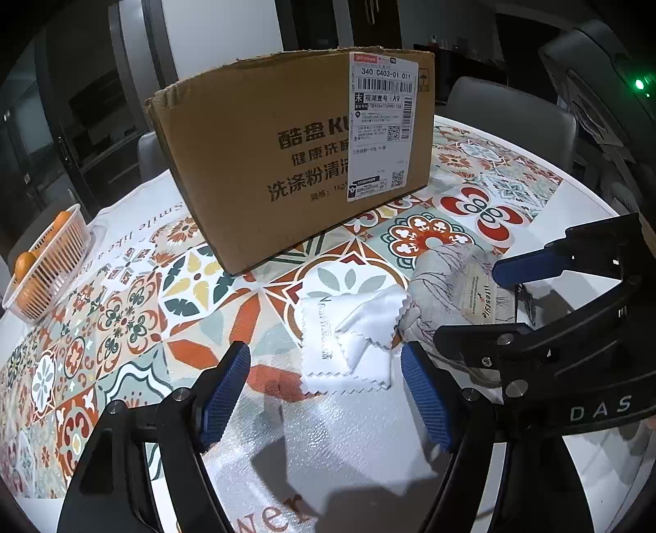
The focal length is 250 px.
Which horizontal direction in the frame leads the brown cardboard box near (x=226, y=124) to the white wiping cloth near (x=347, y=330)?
right
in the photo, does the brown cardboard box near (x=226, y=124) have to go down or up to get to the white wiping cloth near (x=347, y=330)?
down
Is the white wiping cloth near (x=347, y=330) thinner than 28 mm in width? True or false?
false
